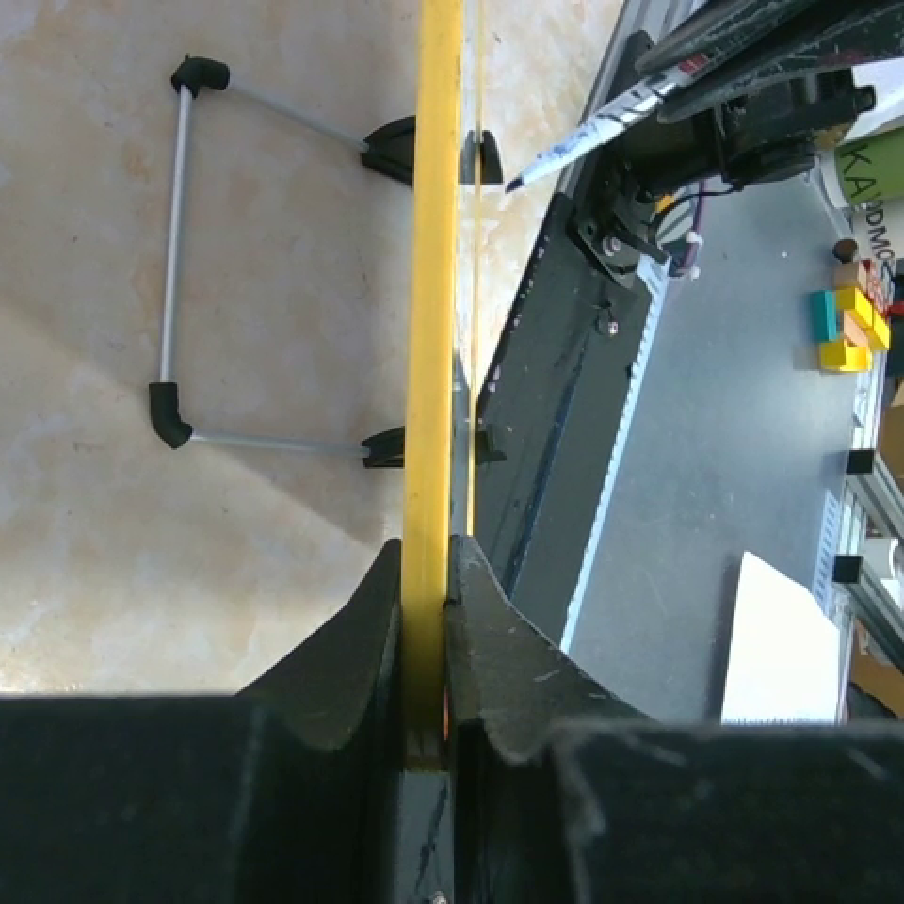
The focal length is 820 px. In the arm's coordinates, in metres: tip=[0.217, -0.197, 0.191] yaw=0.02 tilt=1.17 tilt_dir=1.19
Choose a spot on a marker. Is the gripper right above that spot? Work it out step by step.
Marker: at (639, 102)
Going straight down, the gripper lands at: (71, 561)
Error right in the picture ≈ 0.120 m
Error up in the picture ≈ 0.152 m
Picture right, in the arm's axes = (cos(yaw), sin(yaw)) = (cos(0.02), sin(0.02)) = (1.000, 0.020)
Picture up, in the arm's axes = (-sin(yaw), cos(yaw)) = (-0.020, 1.000)
Move = error right × picture right + error up × picture up = 0.120 × (1.000, 0.020) + 0.152 × (-0.020, 1.000) = (0.117, 0.154) m
Target = tip + move = (0.217, -0.197) + (0.117, 0.154) = (0.334, -0.043) m
Distance to move = √(0.117² + 0.154²) = 0.193 m
Lined up (within 0.02 m)? 0.193 ≥ 0.02, so no
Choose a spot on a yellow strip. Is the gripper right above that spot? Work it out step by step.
Yellow strip: at (428, 437)
Going straight down, the gripper lands at: (71, 561)
Error right in the picture ≈ -0.025 m, ignoring height (the point only appears right of the landing spot because of the viewpoint)
Error up in the picture ≈ 0.016 m
Picture right, in the arm's axes = (cos(yaw), sin(yaw)) = (cos(0.02), sin(0.02)) = (1.000, 0.020)
Picture up, in the arm's axes = (-sin(yaw), cos(yaw)) = (-0.020, 1.000)
Move = error right × picture right + error up × picture up = -0.025 × (1.000, 0.020) + 0.016 × (-0.020, 1.000) = (-0.025, 0.015) m
Target = tip + move = (0.217, -0.197) + (-0.025, 0.015) = (0.192, -0.182) m
Distance to move = √((-0.025)² + 0.015²) = 0.029 m
Lined up (within 0.02 m)? 0.029 ≥ 0.02, so no
